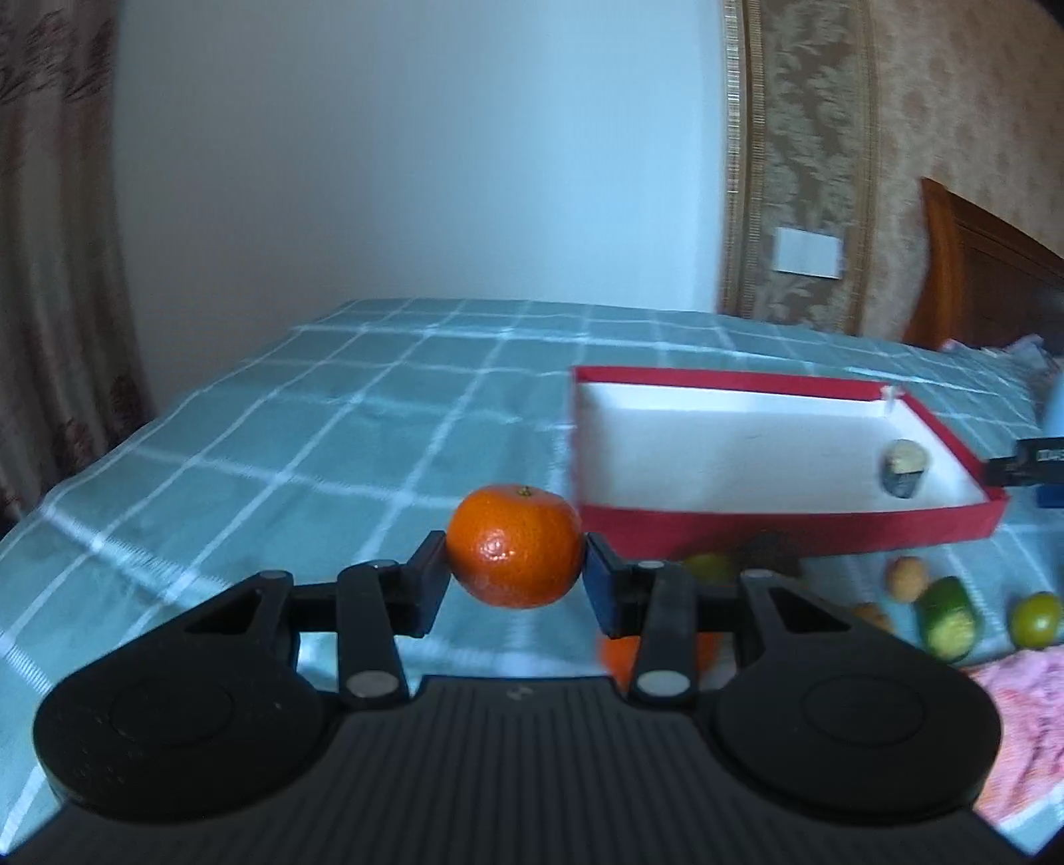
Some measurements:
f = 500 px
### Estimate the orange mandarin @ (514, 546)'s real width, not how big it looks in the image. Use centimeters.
3.8 centimeters.

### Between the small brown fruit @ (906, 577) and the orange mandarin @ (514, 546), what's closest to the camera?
The orange mandarin.

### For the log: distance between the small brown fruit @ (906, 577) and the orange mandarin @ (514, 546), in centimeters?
21.3 centimeters.

